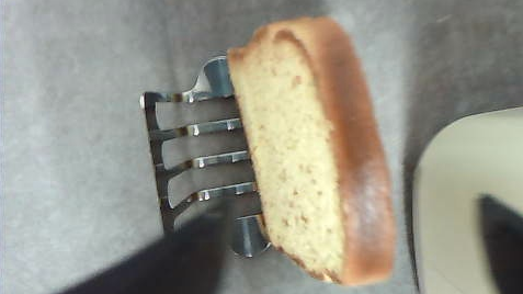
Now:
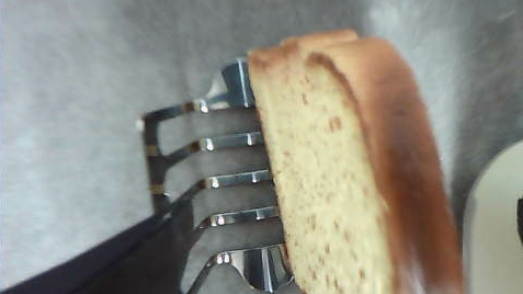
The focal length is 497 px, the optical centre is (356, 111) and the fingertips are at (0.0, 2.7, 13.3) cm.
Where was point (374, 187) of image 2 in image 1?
[323, 116]
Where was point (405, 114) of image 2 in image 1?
[344, 65]
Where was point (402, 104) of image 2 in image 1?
[342, 59]
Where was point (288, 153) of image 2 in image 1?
[263, 125]
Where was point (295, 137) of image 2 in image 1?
[268, 109]
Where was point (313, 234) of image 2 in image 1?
[284, 186]
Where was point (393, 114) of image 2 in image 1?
[335, 65]
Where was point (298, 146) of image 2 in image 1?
[270, 115]
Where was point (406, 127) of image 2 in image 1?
[345, 74]
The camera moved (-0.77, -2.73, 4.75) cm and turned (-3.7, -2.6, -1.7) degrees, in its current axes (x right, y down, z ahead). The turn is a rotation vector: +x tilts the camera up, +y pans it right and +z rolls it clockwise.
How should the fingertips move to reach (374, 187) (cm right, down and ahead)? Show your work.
Match in image 1: (323, 116)
Lens distortion: small
With the camera's turn undone = (323, 116) rotated by (3.7, 2.6, 1.7) degrees = (346, 83)
Disparity in y = 83 - 187 = -104 px
Pixels from centre = 83 - 111 = -28 px
Depth = (focal length × move down - pixels from centre × move ahead) / disparity = (497 × (-2.73) - (-28) × 4.75) / (-104) = (-1356.81 - (-133)) / (-104) = -1223.81 / (-104) = 11.8 cm
Right of the camera = (x - centre x) × depth / focal length = (374 - 356) × 11.8 / 497 = 0.4 cm
Down from the camera = (y - centre y) × depth / focal length = (187 - 111) × 11.8 / 497 = 1.8 cm
From the fingertips = (right, down, depth) - fingertips = (0.4, 1.8, 11.8) - (0.0, 2.7, 13.3) = (0.4, -0.9, -1.5) cm
Would the fingertips close on that exact spot? maybe
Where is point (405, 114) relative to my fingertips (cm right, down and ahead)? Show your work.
Match in image 1: (344, 65)
Lens distortion: small
With the camera's turn undone = (344, 65) rotated by (3.7, 2.6, 1.7) degrees = (368, 32)
Disparity in y = 32 - 114 = -82 px
Pixels from centre = 32 - 111 = -79 px
Depth = (focal length × move down - pixels from centre × move ahead) / disparity = (497 × (-2.73) - (-79) × 4.75) / (-82) = (-1356.81 - (-375.25)) / (-82) = -981.56 / (-82) = 12.0 cm
Right of the camera = (x - centre x) × depth / focal length = (405 - 356) × 12.0 / 497 = 1.2 cm
Down from the camera = (y - centre y) × depth / focal length = (114 - 111) × 12.0 / 497 = 0.1 cm
From the fingertips = (right, down, depth) - fingertips = (1.2, 0.1, 12.0) - (0.0, 2.7, 13.3) = (1.2, -2.6, -1.3) cm
Would the fingertips close on that exact spot? no
